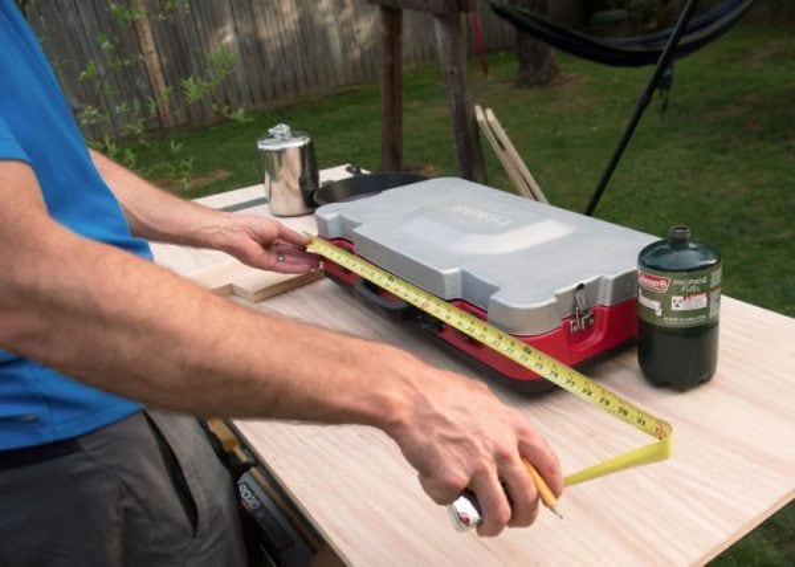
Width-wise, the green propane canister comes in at 0.10 metres.
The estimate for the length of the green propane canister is 0.20 metres.
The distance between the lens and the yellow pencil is 1.13 metres.
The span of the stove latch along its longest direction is 0.06 metres.
